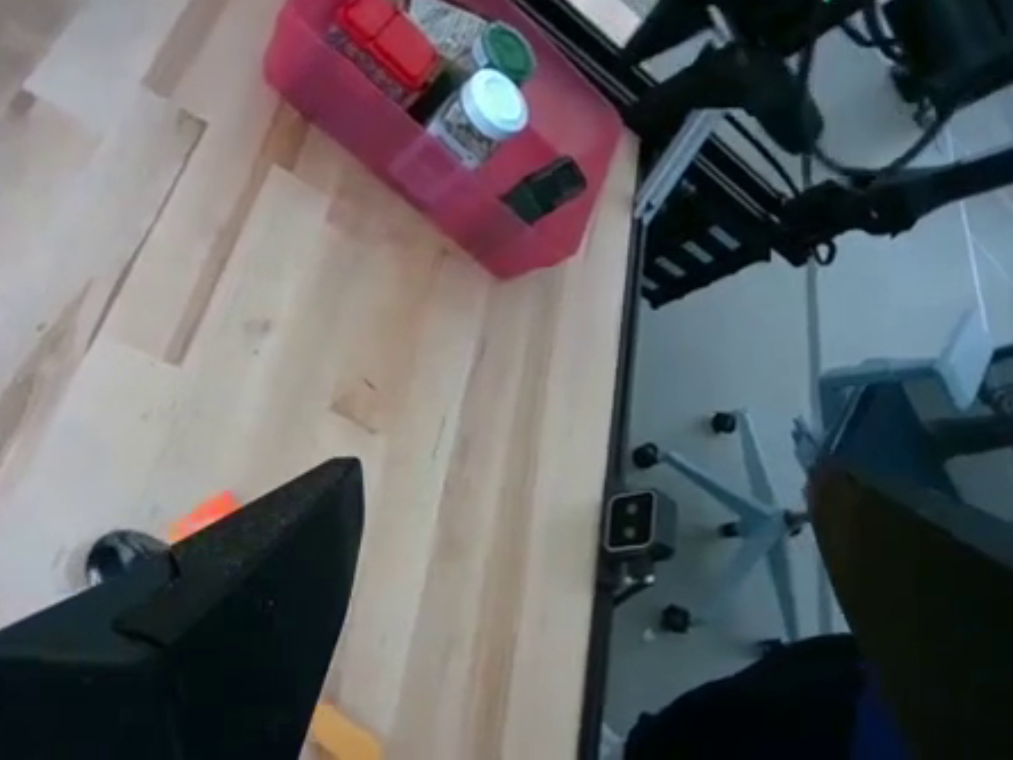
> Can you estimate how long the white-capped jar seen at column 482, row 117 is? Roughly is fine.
0.06 m.
